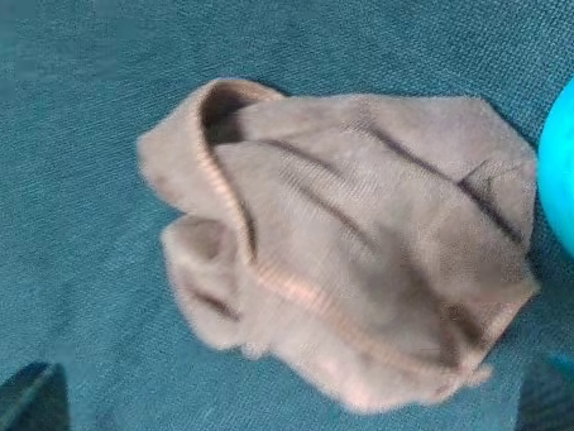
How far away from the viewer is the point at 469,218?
0.290m

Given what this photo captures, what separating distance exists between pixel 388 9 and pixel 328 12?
2.4 cm

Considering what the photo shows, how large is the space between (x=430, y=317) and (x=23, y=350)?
0.564 ft

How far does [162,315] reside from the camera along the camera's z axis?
0.320 metres

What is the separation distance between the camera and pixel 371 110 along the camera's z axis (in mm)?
292

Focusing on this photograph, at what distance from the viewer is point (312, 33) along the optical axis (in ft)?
1.005

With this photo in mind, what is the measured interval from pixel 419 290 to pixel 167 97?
12.6cm

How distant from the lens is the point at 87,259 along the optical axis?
320 millimetres

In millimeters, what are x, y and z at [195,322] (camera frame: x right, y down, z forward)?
(-38, 44, 315)

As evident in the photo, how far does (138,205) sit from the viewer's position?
315mm

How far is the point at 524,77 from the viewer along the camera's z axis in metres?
0.306

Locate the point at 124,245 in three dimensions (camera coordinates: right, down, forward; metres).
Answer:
(-0.068, 0.013, 0.318)

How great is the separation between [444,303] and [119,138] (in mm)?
146

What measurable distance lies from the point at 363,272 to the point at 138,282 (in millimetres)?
102

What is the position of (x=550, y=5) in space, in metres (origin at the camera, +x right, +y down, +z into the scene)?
(0.101, -0.081, 0.302)

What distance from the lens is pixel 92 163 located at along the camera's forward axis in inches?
12.43

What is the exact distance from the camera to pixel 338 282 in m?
0.264

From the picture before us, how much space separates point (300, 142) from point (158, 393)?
128 mm
